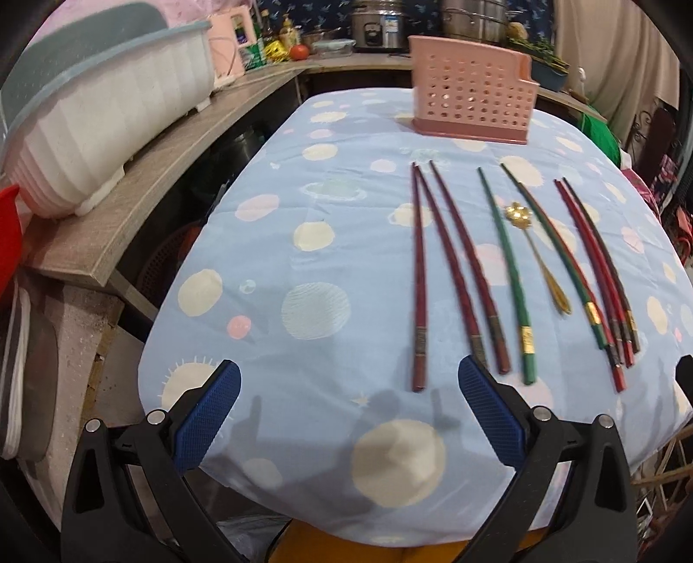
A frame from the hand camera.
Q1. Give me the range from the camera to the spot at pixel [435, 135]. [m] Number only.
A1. 0.316

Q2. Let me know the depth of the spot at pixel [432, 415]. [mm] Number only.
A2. 133

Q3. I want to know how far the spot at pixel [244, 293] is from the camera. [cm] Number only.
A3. 19.6

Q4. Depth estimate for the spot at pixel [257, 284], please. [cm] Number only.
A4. 19.9

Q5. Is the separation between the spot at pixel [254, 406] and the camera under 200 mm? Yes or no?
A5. yes

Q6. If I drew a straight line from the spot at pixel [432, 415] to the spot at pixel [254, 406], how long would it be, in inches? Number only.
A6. 4.2

